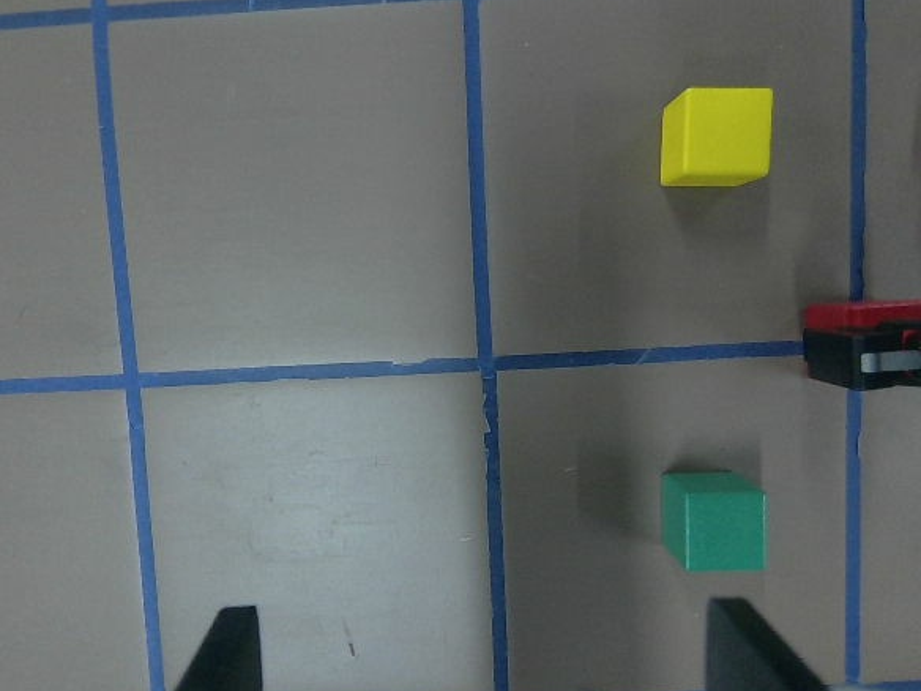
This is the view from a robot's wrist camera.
- hand lateral shift for the green block @ 712,510: Right: 161mm
- the yellow cube @ 716,128 offset left or right: Right: 156mm
- the yellow cube @ 716,128 offset above or below gripper aim (wrist camera): Up: 158mm
